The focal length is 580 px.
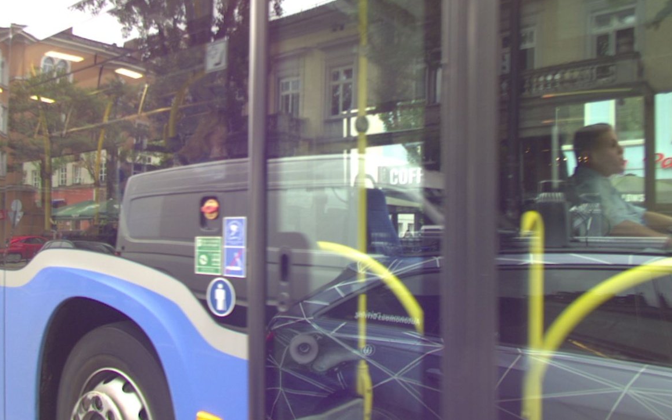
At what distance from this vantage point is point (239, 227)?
6.28 ft

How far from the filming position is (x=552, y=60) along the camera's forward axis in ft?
10.9

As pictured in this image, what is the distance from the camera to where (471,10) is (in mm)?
1585

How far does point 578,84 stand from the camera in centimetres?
369

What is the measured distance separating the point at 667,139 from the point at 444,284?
3026 millimetres

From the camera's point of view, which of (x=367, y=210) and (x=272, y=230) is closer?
(x=367, y=210)

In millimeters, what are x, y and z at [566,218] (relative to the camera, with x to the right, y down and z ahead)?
(1087, 39, 2961)

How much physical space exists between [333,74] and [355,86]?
11 cm

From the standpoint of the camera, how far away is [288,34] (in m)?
1.75

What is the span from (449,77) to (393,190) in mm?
329

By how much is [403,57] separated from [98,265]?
4.45 meters

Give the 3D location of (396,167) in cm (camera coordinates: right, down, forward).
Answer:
(15, -11, 156)

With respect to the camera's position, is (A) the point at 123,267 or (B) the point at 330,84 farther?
(A) the point at 123,267

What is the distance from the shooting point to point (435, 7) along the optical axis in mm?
1559

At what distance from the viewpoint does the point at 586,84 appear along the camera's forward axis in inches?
143

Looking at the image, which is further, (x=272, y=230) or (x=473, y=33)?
(x=272, y=230)

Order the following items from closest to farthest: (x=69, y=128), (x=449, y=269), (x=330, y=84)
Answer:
(x=330, y=84)
(x=449, y=269)
(x=69, y=128)

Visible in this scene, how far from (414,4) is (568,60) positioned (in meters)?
1.90

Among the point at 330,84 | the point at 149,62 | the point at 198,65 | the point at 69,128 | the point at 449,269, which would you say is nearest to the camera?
the point at 330,84

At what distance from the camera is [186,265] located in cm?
554

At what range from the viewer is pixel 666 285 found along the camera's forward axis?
6.79 ft

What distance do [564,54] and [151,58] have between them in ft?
7.62

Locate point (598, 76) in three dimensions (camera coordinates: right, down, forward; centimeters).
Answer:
(150, -75, 363)
